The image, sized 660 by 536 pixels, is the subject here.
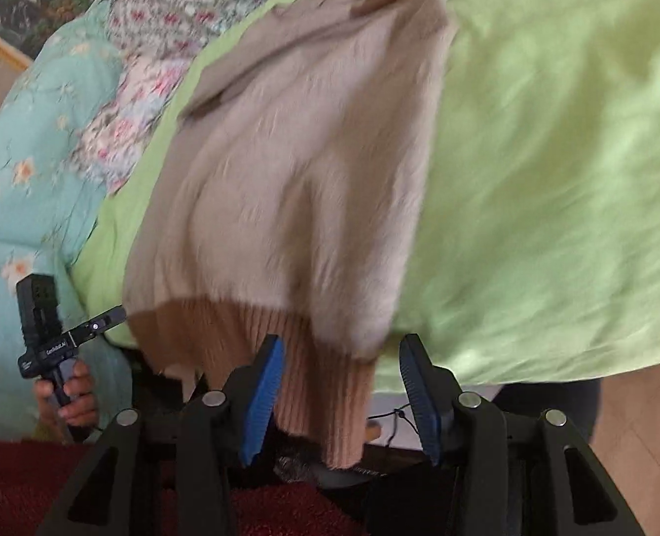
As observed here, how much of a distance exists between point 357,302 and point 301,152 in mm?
119

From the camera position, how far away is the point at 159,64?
60.1 cm

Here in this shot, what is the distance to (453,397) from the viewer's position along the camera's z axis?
7.8 cm

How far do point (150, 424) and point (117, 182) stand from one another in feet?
2.643

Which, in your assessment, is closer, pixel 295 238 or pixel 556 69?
pixel 556 69

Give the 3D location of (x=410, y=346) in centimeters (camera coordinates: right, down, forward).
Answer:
(2.9, 2.8, 10.5)

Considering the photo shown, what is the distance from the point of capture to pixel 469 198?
0.103m

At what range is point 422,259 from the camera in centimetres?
11.3

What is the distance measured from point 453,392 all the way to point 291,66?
0.316 metres

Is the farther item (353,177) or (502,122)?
(353,177)

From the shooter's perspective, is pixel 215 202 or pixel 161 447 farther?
pixel 215 202

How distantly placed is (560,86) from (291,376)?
19.4 cm

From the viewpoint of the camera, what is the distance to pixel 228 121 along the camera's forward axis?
0.254 meters

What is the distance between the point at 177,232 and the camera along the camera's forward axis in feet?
0.801

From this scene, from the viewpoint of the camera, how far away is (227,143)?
0.801 feet

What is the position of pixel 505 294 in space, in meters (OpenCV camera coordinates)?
(0.058, 0.009, 0.089)

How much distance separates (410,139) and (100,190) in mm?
850

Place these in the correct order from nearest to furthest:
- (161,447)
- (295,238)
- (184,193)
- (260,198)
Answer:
(161,447), (295,238), (260,198), (184,193)

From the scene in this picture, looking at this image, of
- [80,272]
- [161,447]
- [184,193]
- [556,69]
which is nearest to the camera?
[161,447]

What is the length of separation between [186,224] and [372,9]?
27.8 cm

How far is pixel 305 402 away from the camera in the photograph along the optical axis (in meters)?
0.152

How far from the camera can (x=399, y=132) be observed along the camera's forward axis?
0.133 m

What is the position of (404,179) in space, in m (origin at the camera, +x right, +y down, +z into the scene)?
(0.031, -0.037, 0.122)
